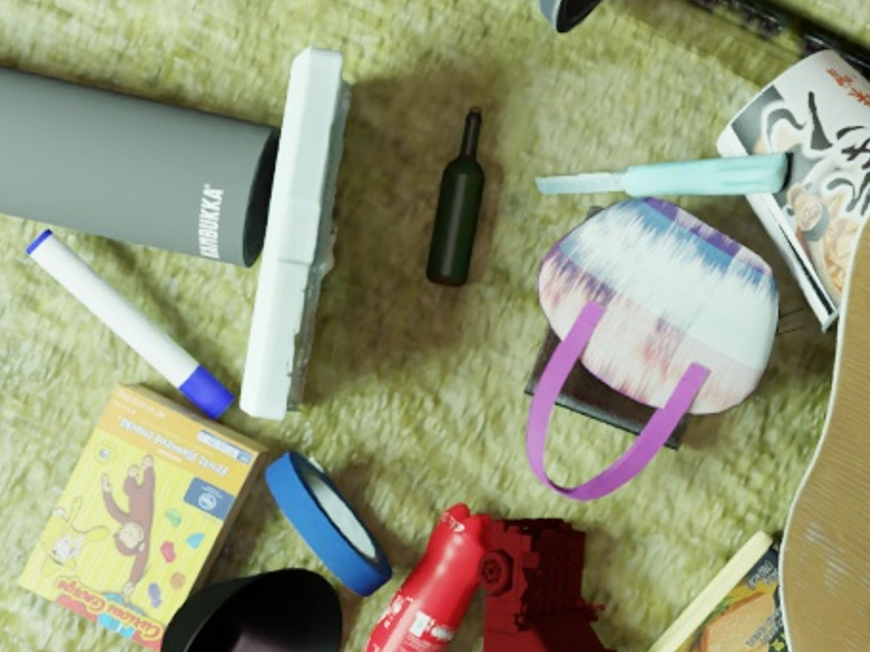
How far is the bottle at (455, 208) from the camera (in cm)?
102.5
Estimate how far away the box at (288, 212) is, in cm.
96.7
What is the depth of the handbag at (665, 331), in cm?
98.3
